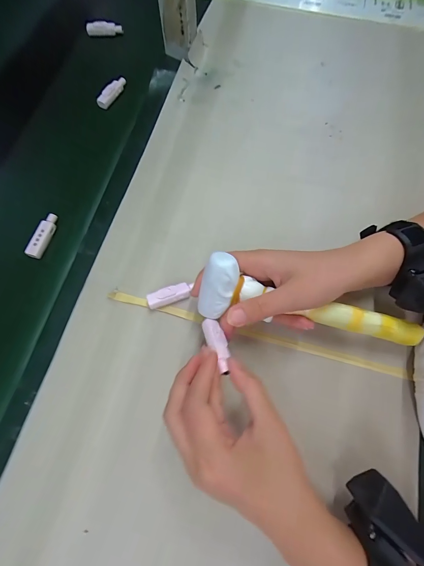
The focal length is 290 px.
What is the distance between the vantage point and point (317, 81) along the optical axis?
0.435m

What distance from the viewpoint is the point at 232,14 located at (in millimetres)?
484

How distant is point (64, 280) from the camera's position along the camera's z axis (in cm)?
33.0

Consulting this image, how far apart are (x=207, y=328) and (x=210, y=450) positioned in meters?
0.107

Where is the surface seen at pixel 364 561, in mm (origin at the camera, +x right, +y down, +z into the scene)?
(102, 186, 192)

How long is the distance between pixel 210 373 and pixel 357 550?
0.156 meters

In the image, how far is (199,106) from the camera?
42.2 cm

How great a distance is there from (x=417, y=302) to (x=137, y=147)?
0.374m

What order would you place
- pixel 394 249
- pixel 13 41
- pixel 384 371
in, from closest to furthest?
pixel 394 249 < pixel 384 371 < pixel 13 41

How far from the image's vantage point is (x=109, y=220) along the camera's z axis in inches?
14.44

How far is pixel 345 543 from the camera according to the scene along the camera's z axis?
0.650 feet

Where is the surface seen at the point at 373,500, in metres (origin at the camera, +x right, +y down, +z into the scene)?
(0.119, 0.160, 0.212)

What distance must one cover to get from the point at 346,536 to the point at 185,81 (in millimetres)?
543

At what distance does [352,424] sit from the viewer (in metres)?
0.298

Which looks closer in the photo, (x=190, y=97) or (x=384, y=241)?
(x=384, y=241)

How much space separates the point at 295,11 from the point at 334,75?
171mm

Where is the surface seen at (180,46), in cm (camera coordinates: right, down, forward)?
(-4.6, -34.2, 41.6)

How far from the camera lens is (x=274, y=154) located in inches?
15.89

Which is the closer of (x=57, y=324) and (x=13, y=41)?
(x=57, y=324)

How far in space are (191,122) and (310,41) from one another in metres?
0.240

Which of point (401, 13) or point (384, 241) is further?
point (401, 13)

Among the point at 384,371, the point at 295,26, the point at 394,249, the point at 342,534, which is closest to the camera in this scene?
the point at 342,534

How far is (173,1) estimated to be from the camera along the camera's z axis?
370 millimetres
